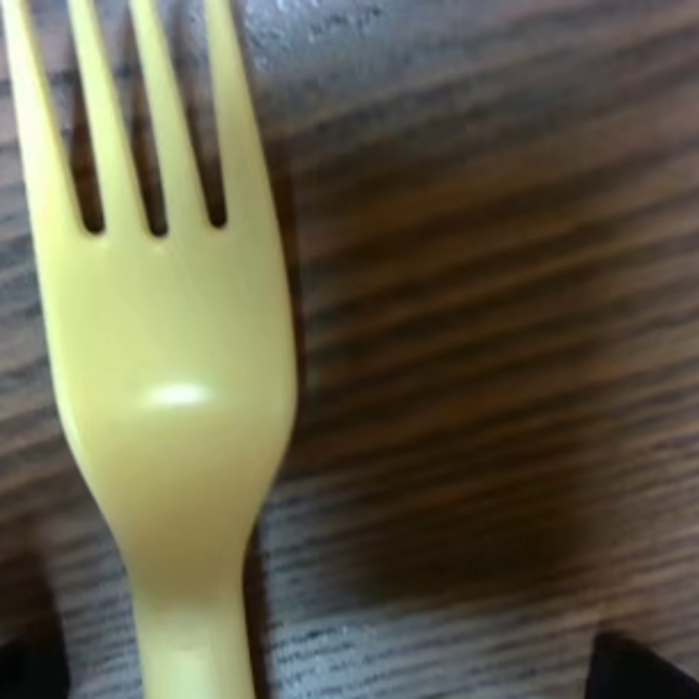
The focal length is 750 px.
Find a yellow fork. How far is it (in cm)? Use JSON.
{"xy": [168, 317], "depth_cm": 7.6}
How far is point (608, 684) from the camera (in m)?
0.088
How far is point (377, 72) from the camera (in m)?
0.073
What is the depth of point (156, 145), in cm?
7.4
